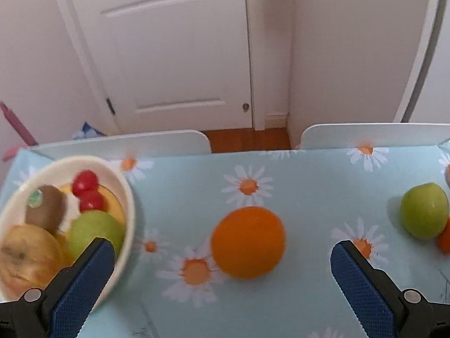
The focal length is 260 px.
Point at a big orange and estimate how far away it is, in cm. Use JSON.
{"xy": [247, 242], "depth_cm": 17.7}
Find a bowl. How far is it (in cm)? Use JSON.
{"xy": [60, 172], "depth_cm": 27.0}
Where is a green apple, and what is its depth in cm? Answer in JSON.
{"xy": [424, 208], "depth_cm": 17.6}
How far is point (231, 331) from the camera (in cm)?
17.4
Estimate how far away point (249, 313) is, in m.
0.182
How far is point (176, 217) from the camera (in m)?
0.248
